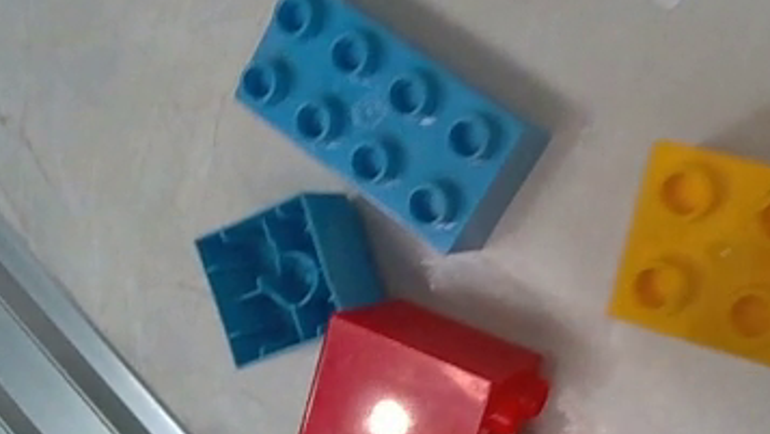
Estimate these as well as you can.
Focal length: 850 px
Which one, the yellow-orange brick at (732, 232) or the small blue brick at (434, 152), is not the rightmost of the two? The small blue brick.
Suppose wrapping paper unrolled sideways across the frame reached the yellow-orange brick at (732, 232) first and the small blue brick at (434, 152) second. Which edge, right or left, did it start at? Right.
